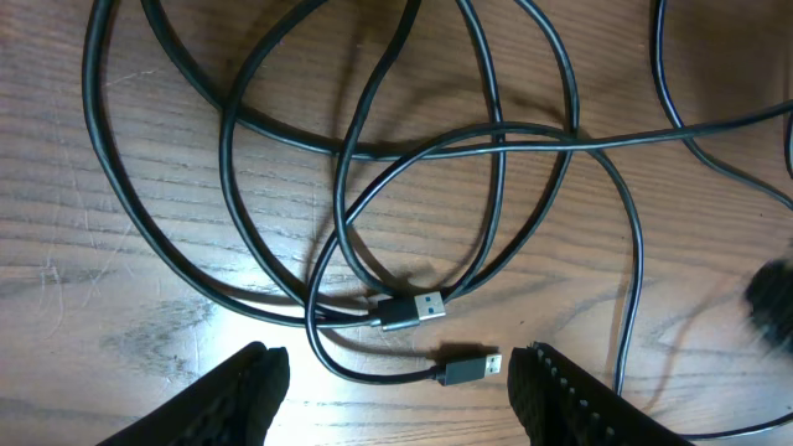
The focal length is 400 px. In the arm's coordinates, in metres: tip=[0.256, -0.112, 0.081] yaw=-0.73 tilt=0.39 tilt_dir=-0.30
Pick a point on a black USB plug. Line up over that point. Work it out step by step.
Black USB plug: pixel (403, 314)
Where the gripper would land: (328, 247)
Offset right in the image: about 0.032 m
Offset up in the image: about -0.033 m
Image right, in the arm's axes = (cos(yaw), sin(yaw)) = (cos(-0.73), sin(-0.73)) = (0.745, -0.667)
Image up, in the arm's axes = (-sin(yaw), cos(yaw)) = (0.667, 0.745)
Move = offset right * image right + offset up * image up = 0.032 * (0.745, -0.667) + (-0.033) * (0.667, 0.745) = (0.002, -0.046) m
New position = tip + move = (0.256, -0.112) + (0.002, -0.046) = (0.258, -0.158) m
Distance to move = sqrt(0.002^2 + (-0.046)^2) = 0.046 m
Lined up before the move (within 0.02 m)? 0.046 >= 0.02, so no
